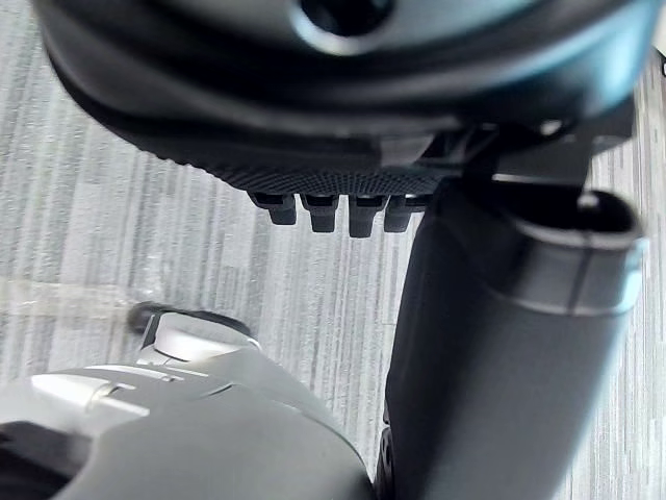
Check: the spot at pixel (303, 433) nearer than 200 millimetres to camera?

yes

Find the real distance, not the image one, between the spot at pixel (11, 146) and the spot at pixel (138, 250).

235 millimetres

What is the distance between the camera and the spot at pixel (289, 466)?

83 millimetres

Please compare the spot at pixel (138, 250) and the spot at pixel (312, 458) and say which is nearer to the camera.

the spot at pixel (312, 458)

